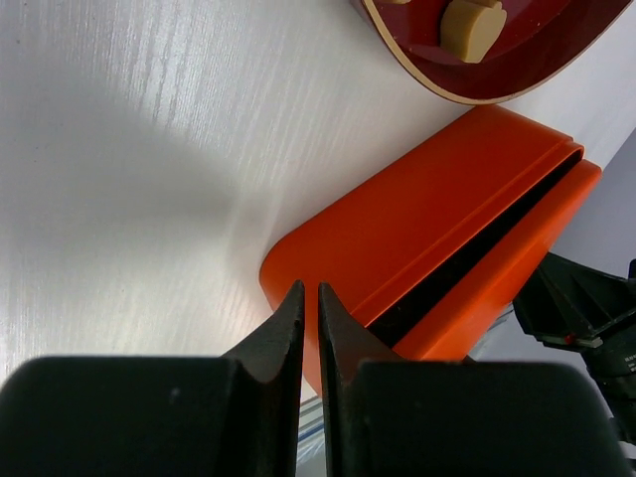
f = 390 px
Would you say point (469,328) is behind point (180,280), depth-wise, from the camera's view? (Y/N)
Y
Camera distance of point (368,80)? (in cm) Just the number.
16
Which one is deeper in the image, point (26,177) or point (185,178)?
point (185,178)
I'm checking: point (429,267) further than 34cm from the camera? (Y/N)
N
